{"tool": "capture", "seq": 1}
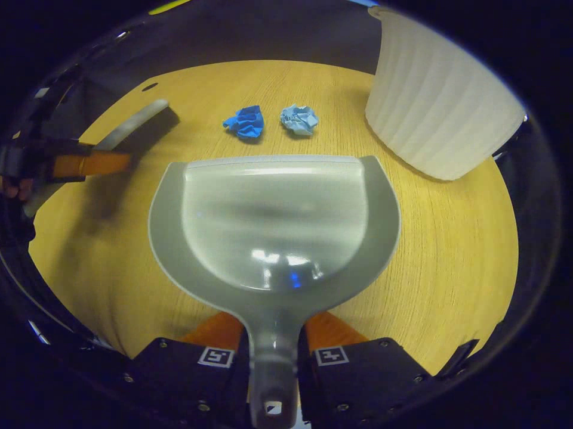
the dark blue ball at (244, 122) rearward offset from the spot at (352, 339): 4.3 inches
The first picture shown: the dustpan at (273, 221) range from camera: 6.4 inches
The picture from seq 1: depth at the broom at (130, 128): 5.7 inches
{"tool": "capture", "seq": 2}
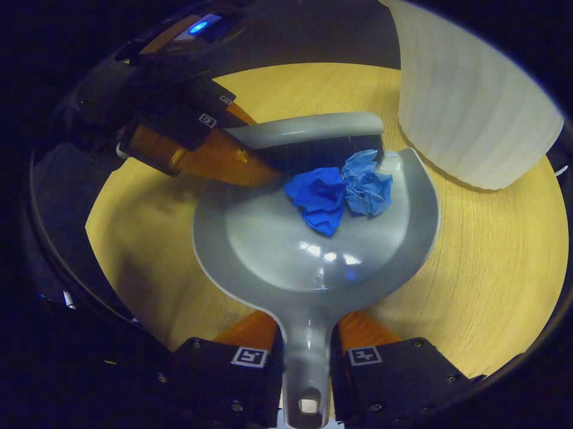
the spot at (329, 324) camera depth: 3.9 inches
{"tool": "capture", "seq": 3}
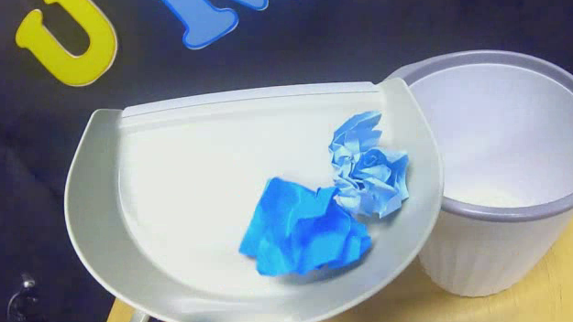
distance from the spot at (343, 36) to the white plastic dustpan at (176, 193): 18.1 inches
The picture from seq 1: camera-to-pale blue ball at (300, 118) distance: 7.4 inches
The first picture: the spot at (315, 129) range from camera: 8.6 inches
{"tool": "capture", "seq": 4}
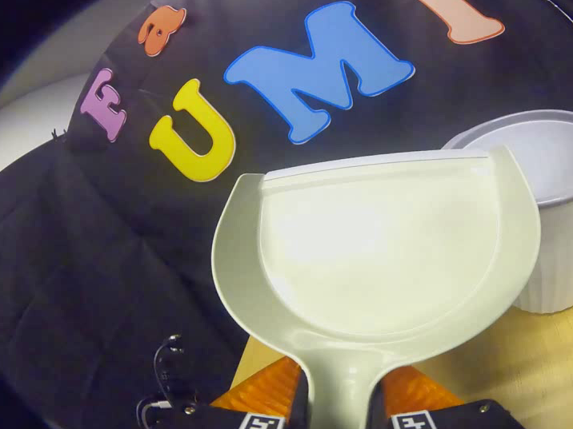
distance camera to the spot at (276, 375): 3.9 inches
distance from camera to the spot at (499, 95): 15.8 inches
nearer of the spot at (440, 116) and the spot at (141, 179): the spot at (440, 116)
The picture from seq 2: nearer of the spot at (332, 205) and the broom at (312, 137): the broom at (312, 137)
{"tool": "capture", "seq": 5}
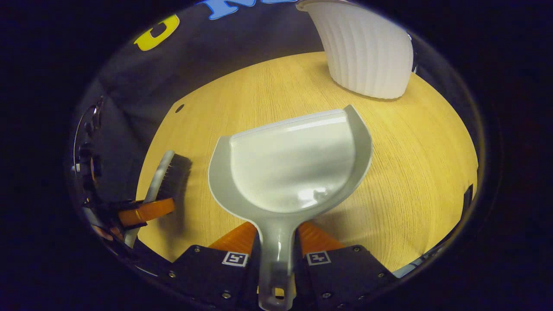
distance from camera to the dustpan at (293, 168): 6.4 inches
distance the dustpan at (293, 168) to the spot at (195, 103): 18.3 inches
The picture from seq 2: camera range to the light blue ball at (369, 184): 5.9 inches
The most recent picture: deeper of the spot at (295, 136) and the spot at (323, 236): the spot at (295, 136)
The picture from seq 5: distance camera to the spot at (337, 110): 6.6 inches
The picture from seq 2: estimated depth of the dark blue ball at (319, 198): 6.2 inches
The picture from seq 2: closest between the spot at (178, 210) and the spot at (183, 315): the spot at (183, 315)
